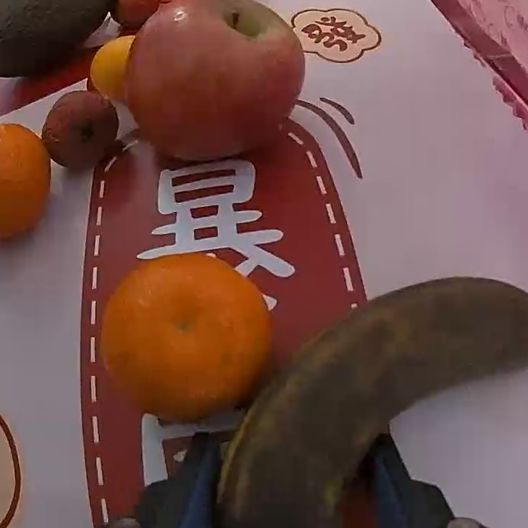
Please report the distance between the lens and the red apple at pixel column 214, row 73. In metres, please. About 0.119 m.
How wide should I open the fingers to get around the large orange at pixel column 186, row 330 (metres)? About 0.045 m.
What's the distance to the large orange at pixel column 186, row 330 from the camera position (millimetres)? About 105 mm.
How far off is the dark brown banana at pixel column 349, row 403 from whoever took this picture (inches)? About 4.1 in.
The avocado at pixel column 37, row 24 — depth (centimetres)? About 15.3 cm.
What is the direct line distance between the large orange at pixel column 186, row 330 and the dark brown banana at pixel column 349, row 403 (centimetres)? About 4.3 cm.
